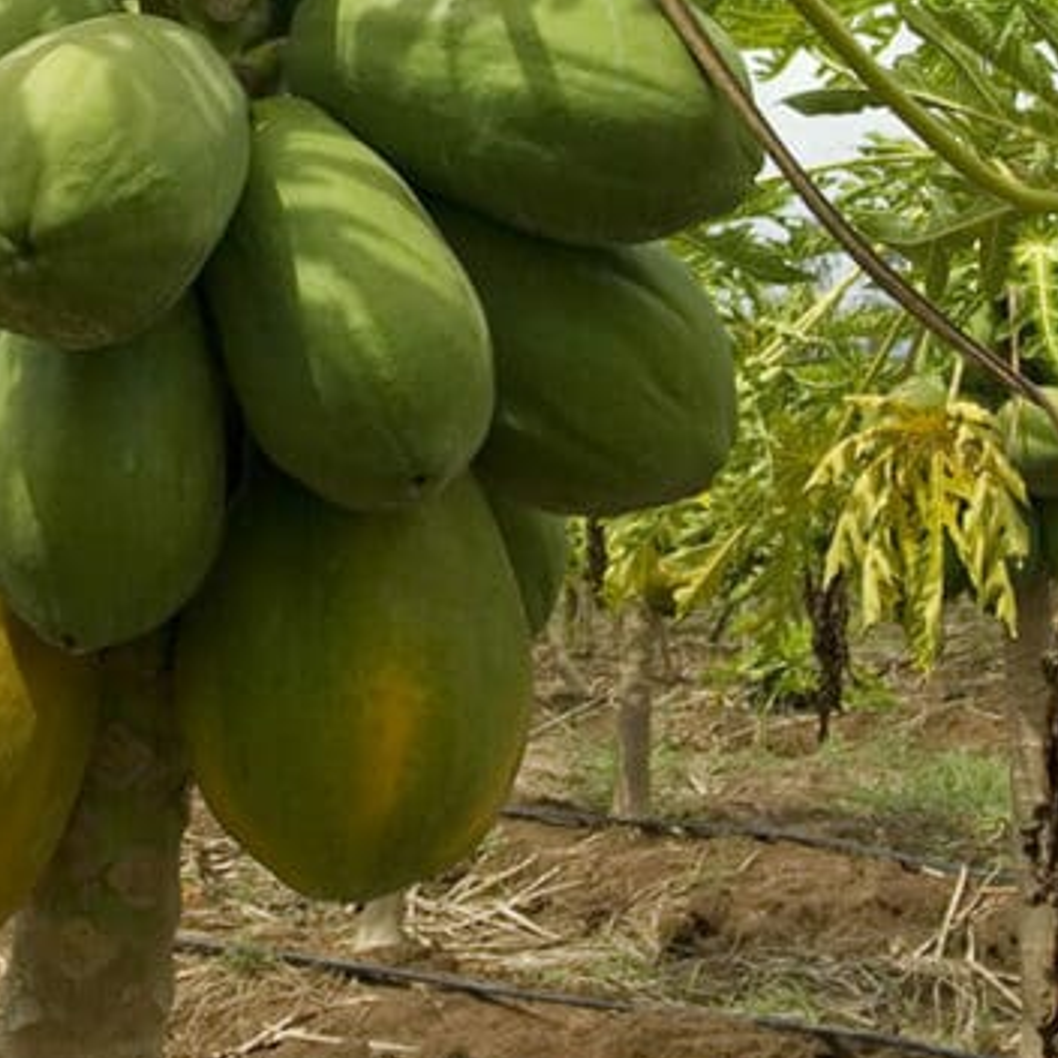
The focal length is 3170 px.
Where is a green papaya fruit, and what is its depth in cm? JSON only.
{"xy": [524, 91], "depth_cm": 153.7}
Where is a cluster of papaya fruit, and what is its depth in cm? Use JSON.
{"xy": [199, 290], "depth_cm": 156.4}
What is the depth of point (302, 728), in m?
1.463
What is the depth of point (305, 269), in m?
1.484
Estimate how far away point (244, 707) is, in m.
1.487
